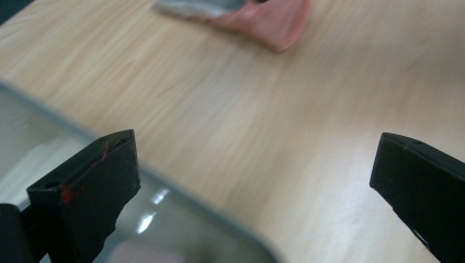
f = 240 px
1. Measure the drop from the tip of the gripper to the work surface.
11.3 cm
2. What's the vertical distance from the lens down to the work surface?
21.9 cm
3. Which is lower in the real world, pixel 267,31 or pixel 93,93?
Pixel 93,93
